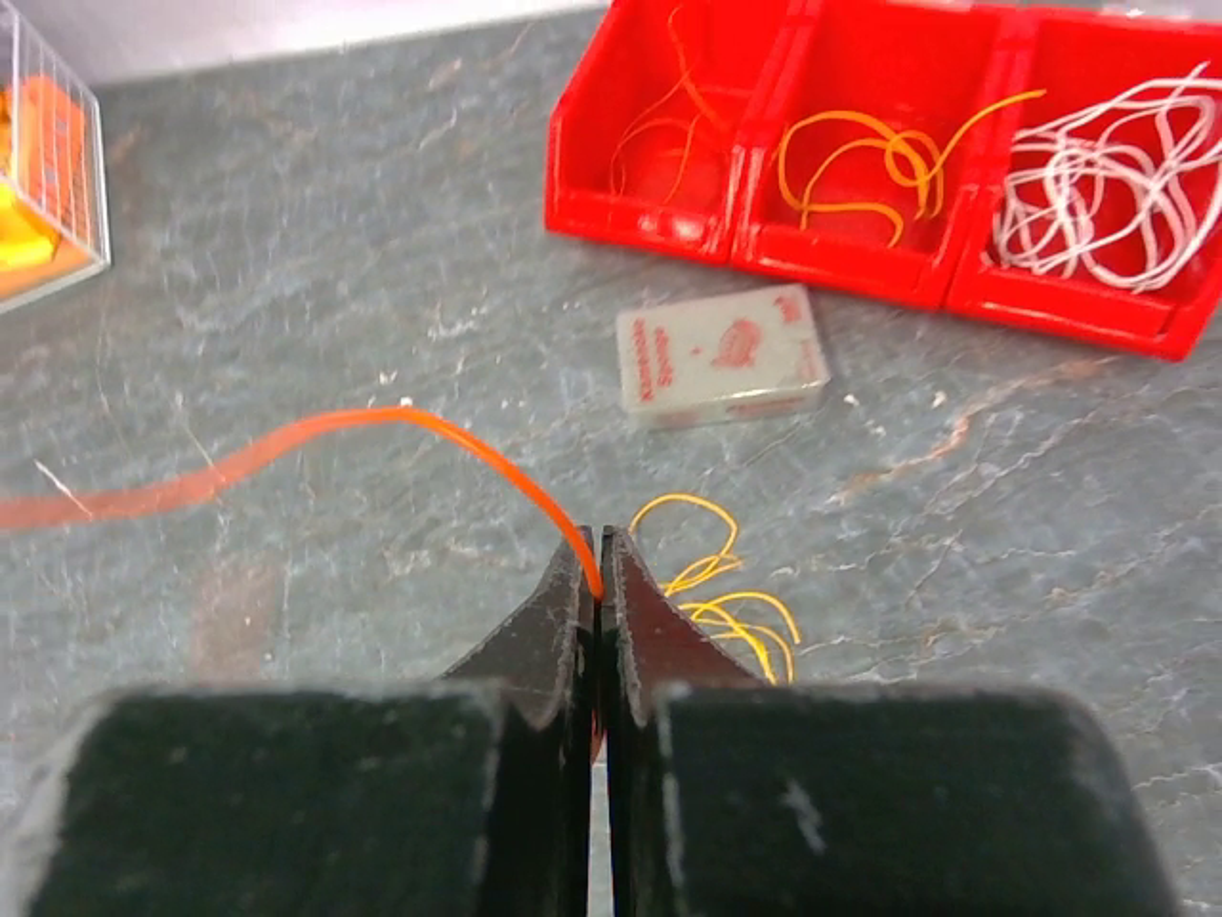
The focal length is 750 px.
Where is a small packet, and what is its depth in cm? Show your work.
Location: (739, 354)
Endpoints: (620, 376), (820, 343)
Apparent size = sqrt((820 - 620)**2 + (376 - 343)**2) = 203 px
Actual size ~ 11.1 cm
Depth = focal length * actual size / apparent size = 750 * 11.1 / 203 = 41.0 cm
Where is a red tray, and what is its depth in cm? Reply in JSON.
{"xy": [770, 62], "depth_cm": 43.1}
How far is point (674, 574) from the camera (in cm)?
39.6
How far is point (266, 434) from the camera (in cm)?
47.0
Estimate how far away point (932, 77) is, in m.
0.463
